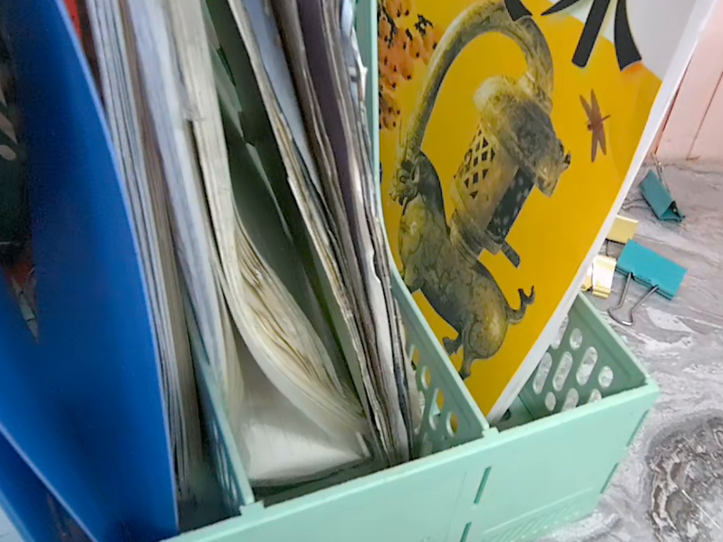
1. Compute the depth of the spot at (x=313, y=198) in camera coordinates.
It's 0.171 meters away.
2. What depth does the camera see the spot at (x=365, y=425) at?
The camera is 0.267 meters from the spot at (x=365, y=425).
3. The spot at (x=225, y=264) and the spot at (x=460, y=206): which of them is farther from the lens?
That would be the spot at (x=460, y=206).
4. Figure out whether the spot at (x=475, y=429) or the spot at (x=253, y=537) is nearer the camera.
Should be the spot at (x=253, y=537).
